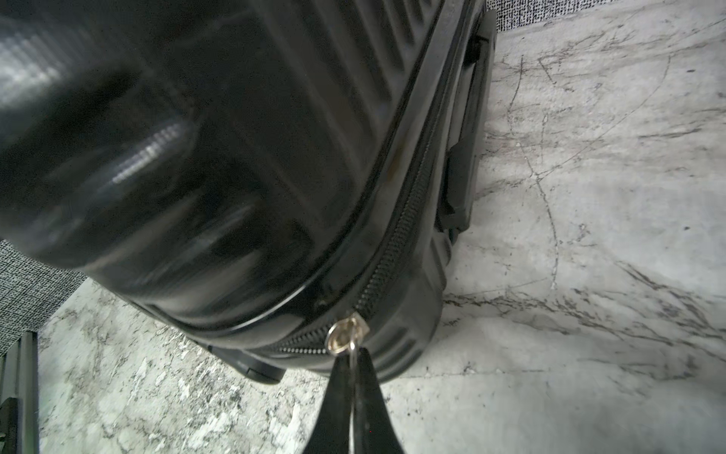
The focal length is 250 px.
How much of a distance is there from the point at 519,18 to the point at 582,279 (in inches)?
14.80

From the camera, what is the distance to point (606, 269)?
157mm

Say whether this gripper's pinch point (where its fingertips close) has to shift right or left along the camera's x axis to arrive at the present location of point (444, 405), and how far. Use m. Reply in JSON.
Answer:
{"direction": "right", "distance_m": 0.055}

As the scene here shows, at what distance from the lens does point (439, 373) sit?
0.166 m

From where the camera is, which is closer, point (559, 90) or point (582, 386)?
point (582, 386)

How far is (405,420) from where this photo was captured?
0.160m

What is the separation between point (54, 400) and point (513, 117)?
666 mm

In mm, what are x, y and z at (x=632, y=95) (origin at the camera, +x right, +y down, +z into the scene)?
(238, -99, 217)

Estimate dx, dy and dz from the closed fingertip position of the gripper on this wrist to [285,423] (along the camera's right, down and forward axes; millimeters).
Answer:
(-52, 93, 97)

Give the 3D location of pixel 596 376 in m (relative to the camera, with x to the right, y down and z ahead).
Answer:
(0.127, 0.077, 0.134)

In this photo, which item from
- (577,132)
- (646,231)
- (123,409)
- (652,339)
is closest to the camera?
(652,339)

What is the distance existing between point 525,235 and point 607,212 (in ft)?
0.167

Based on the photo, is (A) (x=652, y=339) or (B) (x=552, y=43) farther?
(B) (x=552, y=43)

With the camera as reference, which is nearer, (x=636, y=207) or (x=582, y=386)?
(x=582, y=386)

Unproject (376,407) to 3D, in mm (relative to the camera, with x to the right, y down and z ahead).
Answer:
(6, 46, 67)

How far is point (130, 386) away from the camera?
0.967 feet

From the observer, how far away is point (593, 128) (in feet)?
0.708

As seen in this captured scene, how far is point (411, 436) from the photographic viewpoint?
0.154 metres

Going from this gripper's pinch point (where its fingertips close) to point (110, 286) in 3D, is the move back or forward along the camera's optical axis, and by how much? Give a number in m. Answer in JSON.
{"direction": "back", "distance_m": 0.024}

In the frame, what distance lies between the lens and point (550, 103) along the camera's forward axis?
0.253 meters

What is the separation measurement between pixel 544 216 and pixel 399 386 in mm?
158

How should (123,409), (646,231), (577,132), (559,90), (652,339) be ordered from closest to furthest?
(652,339) < (646,231) < (577,132) < (559,90) < (123,409)

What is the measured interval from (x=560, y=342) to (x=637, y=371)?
0.030 metres

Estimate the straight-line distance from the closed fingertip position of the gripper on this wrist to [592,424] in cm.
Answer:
12.8

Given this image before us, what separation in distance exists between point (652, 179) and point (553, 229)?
6.9 cm

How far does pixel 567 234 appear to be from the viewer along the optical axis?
0.178m

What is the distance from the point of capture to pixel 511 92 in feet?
0.940
